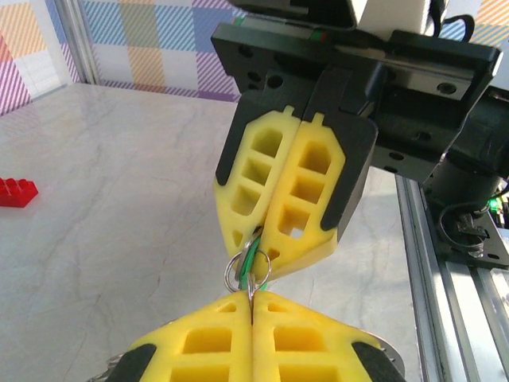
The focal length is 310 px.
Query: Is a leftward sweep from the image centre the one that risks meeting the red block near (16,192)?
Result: Yes.
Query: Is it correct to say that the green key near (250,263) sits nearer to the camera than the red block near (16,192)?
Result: Yes.
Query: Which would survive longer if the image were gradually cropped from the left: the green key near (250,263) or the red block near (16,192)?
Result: The green key.
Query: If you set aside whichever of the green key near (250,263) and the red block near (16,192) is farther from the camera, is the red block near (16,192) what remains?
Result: No.
